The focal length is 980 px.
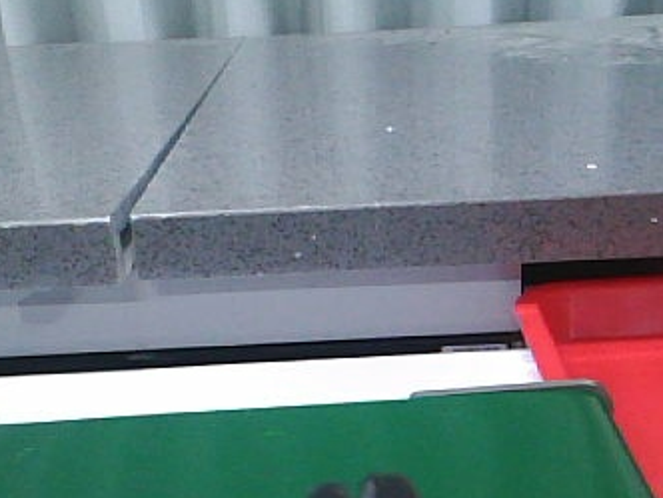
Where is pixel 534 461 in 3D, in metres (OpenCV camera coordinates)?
(0.071, 0.075, 0.342)

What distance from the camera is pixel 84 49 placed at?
106.9 centimetres

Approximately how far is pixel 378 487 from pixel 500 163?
49.4 centimetres

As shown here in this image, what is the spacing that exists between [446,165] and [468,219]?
2.89 inches

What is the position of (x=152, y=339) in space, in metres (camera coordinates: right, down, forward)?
(-0.104, 0.053, 0.574)

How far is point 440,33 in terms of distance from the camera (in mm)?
1045

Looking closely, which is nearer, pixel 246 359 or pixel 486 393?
pixel 486 393

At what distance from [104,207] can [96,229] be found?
0.024 meters

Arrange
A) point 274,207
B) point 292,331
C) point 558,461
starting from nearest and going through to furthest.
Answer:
point 558,461, point 274,207, point 292,331

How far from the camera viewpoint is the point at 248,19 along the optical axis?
109.8 cm

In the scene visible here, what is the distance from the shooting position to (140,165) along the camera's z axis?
2.059 ft

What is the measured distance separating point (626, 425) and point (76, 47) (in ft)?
2.610

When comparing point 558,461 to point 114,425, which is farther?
point 114,425

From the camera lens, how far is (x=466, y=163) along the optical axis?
0.593 meters

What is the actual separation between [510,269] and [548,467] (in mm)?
225

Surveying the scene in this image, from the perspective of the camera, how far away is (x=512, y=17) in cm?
110.1

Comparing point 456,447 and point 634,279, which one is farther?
point 634,279

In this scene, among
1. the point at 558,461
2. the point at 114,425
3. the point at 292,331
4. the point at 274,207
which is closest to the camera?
the point at 558,461

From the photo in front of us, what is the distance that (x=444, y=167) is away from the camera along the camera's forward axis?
1.938ft

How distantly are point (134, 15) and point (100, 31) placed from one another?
5.0 centimetres

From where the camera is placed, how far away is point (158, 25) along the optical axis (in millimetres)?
1109

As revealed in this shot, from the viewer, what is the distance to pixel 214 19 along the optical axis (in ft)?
3.659

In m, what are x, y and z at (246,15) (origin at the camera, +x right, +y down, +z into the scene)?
(-0.093, -0.256, 1.096)
